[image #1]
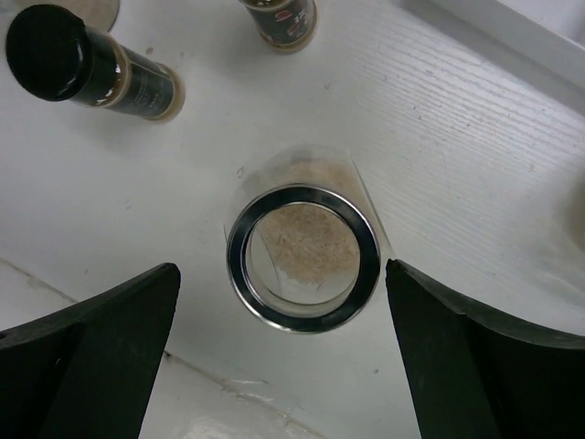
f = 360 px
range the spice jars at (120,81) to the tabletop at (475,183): 0.226 metres.
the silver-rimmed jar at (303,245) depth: 0.251 metres.
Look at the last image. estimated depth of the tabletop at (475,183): 0.243 metres.
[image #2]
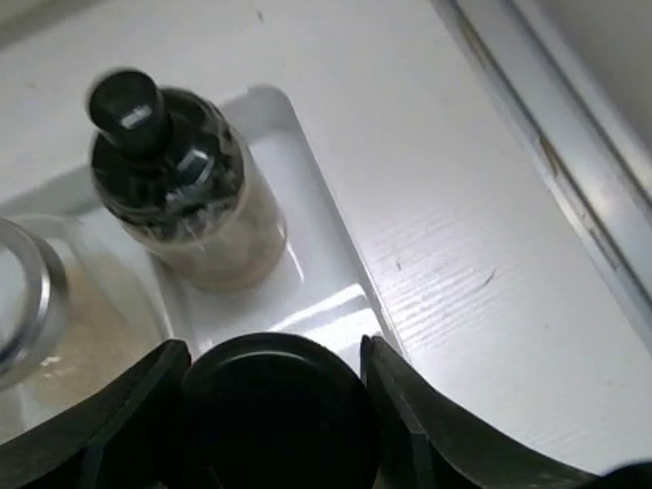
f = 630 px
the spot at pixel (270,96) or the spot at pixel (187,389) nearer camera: The spot at pixel (187,389).
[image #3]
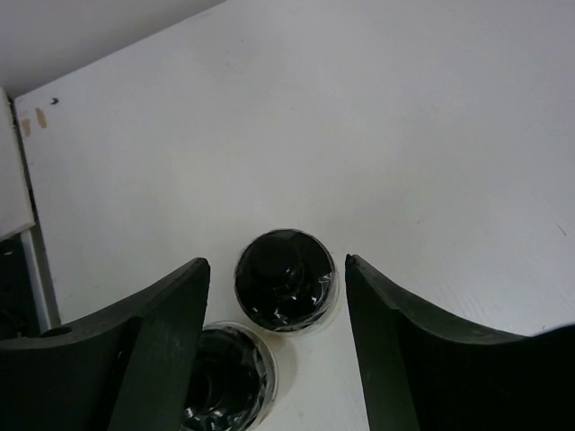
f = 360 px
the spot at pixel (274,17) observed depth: 0.399 metres.
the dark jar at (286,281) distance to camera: 0.166 metres.
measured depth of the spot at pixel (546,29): 0.352 metres.
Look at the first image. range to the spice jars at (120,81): 0.188 metres.
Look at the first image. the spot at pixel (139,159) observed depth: 0.270 metres.
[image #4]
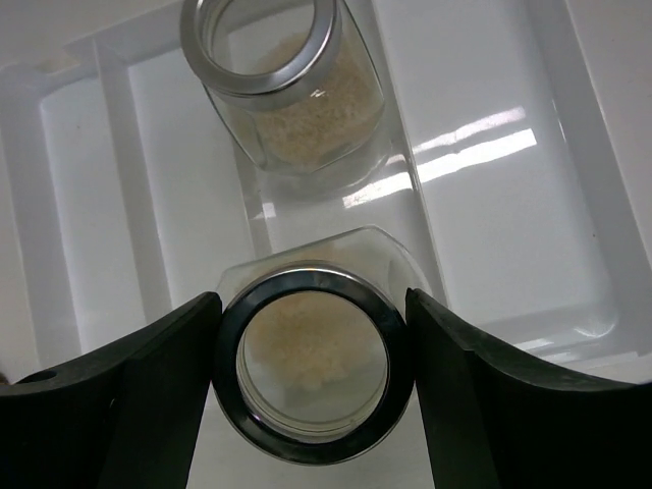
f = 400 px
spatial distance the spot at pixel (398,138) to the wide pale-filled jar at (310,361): 0.171 metres.
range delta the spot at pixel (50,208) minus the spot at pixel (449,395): 0.206 metres.
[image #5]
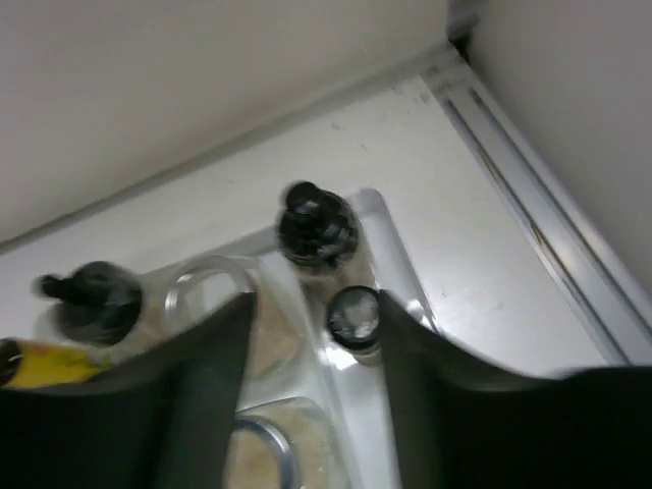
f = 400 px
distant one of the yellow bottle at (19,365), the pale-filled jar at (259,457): The yellow bottle.
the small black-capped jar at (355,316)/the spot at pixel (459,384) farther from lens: The small black-capped jar at (355,316).
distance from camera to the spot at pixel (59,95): 0.369 metres.
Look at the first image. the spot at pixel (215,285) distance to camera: 0.278 metres.
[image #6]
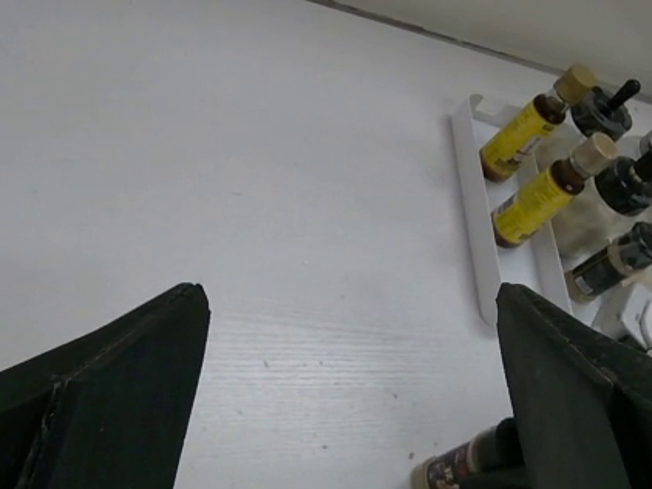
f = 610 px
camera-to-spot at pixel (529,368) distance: 0.117 metres.
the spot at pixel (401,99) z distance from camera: 0.654 metres.
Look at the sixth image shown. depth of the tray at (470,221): 0.598 metres.
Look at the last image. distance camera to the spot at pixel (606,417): 0.078 metres.
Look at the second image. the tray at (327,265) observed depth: 0.332 metres.
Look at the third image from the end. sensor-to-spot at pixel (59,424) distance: 0.060 metres.
